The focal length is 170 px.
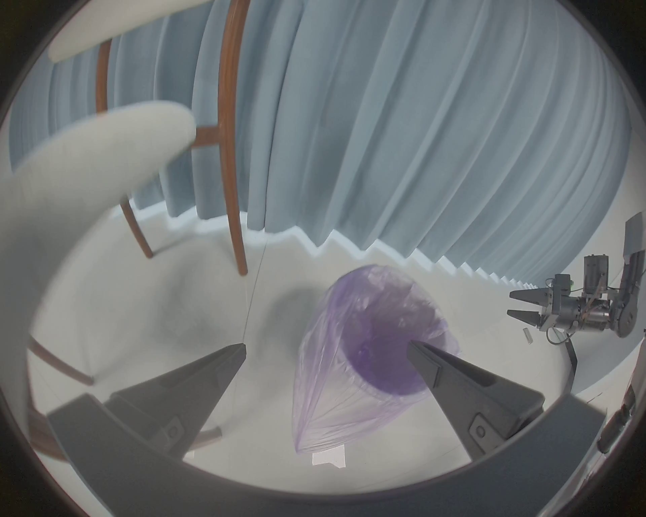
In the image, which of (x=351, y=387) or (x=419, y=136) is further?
(x=419, y=136)

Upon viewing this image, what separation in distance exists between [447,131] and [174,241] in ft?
3.21

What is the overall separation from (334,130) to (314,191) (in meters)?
0.20

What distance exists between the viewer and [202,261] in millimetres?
488

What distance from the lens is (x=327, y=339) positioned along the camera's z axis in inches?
8.33

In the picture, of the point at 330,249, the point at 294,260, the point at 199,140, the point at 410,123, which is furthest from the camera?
the point at 330,249

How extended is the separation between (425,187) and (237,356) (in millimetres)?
672

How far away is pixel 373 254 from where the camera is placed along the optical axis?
70.9 cm

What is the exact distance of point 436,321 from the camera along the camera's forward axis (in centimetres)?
28.4

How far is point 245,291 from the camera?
46.9 centimetres

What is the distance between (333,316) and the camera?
0.748 ft

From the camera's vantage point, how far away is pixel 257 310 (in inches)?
17.50

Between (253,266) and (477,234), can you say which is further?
(477,234)

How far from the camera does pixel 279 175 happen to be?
1.501ft

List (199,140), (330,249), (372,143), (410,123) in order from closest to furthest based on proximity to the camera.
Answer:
1. (199,140)
2. (410,123)
3. (372,143)
4. (330,249)

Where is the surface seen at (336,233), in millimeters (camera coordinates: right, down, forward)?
(59, -107, 721)

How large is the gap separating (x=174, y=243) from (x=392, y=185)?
75.0 centimetres

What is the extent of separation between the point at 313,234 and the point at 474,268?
1.00 m

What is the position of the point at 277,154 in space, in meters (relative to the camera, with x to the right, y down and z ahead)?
(-0.120, -0.274, 0.409)

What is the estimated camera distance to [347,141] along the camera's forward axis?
39.1cm

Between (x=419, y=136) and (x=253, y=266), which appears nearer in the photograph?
(x=419, y=136)

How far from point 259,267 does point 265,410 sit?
39.4 cm

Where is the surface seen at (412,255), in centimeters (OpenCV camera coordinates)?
(43.3, -1.5, 78.4)
